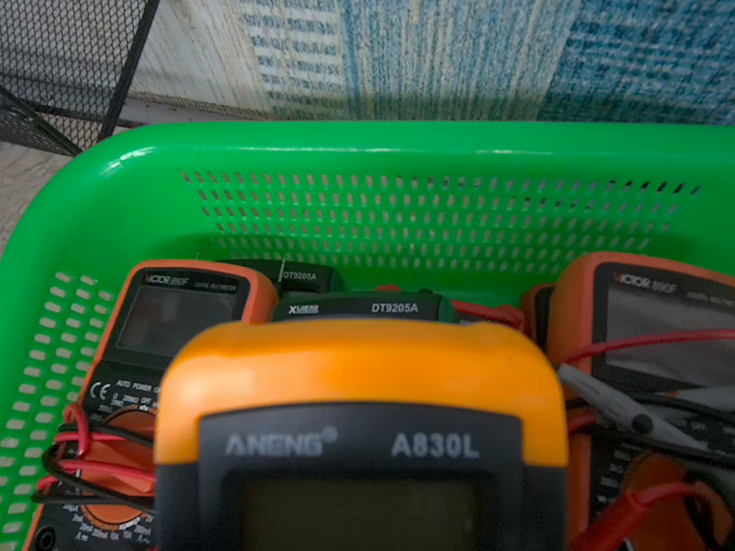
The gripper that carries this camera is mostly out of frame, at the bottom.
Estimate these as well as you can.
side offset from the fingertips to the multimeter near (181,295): left 8.9 centimetres
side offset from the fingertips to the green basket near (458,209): right 4.9 centimetres
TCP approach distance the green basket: 14.7 centimetres
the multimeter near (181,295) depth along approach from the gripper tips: 12.1 centimetres
